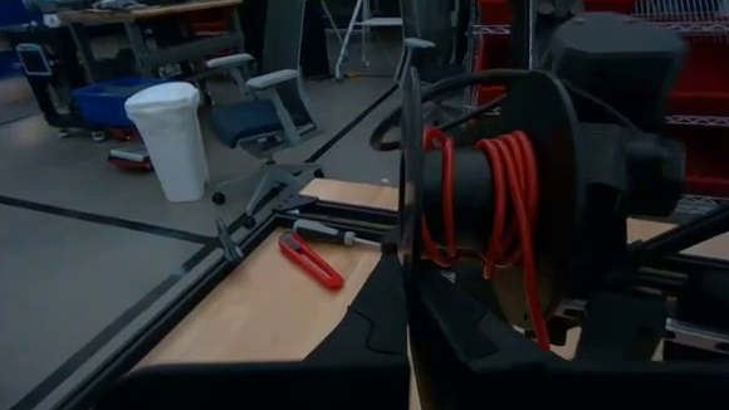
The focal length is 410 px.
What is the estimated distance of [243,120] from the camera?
6.877ft

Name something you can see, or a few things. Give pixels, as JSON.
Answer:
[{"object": "red coil", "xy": [512, 205]}]

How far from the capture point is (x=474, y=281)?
0.20m

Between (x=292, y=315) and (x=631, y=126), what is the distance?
0.43m

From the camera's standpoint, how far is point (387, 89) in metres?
4.41

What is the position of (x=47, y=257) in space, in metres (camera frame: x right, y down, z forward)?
(-1.607, 0.265, 2.072)

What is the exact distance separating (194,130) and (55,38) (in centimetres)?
191.2

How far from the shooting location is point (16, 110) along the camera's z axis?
168.79 inches

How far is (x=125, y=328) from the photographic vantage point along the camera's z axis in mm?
1542

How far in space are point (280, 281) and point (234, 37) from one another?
3702 millimetres

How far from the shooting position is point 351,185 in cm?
79.6

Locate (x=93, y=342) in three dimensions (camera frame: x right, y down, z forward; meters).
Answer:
(-1.029, 0.523, 1.549)

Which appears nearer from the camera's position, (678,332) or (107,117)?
(678,332)

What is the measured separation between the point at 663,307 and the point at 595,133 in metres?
0.08

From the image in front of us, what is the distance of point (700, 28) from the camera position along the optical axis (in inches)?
56.84

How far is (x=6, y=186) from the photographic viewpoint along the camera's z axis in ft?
9.35

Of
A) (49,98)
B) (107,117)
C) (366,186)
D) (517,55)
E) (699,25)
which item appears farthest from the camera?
(49,98)

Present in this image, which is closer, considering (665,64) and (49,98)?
(665,64)
